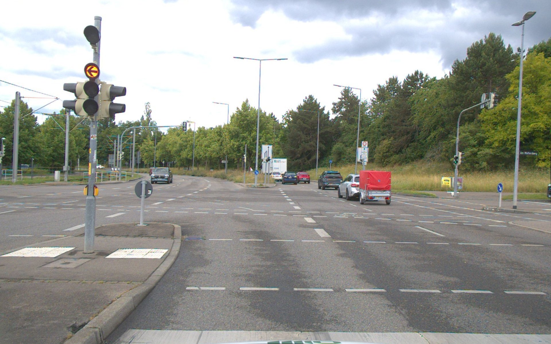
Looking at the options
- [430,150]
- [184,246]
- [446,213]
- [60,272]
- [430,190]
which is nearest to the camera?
[60,272]

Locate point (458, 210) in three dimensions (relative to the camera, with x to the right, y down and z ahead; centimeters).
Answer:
(749, 167, 1946)

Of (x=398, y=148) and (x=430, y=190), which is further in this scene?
(x=398, y=148)

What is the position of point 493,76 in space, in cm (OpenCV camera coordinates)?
(2614, -1083, 5679)

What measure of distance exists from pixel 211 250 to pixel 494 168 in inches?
1901

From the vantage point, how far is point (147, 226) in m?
11.0

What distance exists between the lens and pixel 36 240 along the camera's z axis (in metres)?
9.47

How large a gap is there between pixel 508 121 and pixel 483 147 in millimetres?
3559

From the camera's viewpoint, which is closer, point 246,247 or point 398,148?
point 246,247

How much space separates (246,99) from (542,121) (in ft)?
117

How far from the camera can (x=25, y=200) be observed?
21.5 metres

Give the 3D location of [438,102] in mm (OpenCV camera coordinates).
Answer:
(22133, -8892, 64619)

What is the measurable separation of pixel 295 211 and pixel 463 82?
43.3m

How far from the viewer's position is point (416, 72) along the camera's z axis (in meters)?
70.7

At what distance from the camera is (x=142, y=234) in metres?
10.3

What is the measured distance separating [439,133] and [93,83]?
58368 mm

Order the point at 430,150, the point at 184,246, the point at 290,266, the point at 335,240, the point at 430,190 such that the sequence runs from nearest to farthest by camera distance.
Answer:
the point at 290,266 → the point at 184,246 → the point at 335,240 → the point at 430,190 → the point at 430,150

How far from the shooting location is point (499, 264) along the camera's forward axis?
309 inches

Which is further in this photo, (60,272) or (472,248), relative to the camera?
(472,248)

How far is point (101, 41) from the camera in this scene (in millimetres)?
7754

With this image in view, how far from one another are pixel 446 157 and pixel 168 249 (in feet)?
163

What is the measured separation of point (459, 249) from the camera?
9.35 meters

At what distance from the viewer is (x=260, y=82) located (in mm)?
42811
